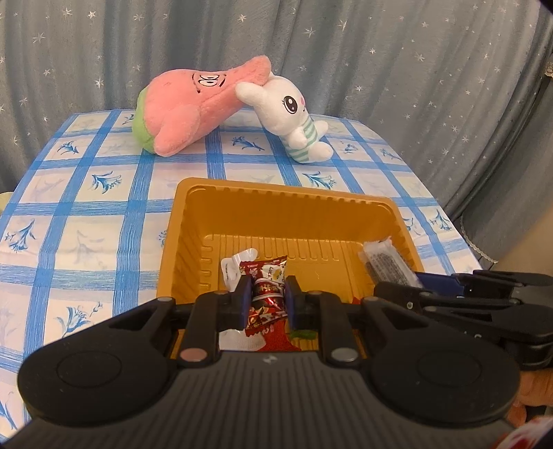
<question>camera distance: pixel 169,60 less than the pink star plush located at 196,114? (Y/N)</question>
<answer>N</answer>
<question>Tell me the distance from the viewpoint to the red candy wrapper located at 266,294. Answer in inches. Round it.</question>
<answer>The camera sees the red candy wrapper located at 266,294 at a depth of 6in.</answer>
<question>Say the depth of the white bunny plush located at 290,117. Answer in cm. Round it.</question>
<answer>The white bunny plush located at 290,117 lies at roughly 37cm from the camera.</answer>
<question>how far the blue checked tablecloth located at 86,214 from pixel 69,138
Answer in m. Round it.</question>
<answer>The distance from the blue checked tablecloth located at 86,214 to pixel 69,138 is 0.25m.</answer>
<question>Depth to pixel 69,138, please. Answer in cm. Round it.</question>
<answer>In camera coordinates, pixel 69,138 has a depth of 39cm.</answer>
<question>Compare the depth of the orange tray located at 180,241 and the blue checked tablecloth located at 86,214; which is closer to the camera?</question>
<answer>Comparing the orange tray located at 180,241 with the blue checked tablecloth located at 86,214, the nearer to the camera is the orange tray.</answer>
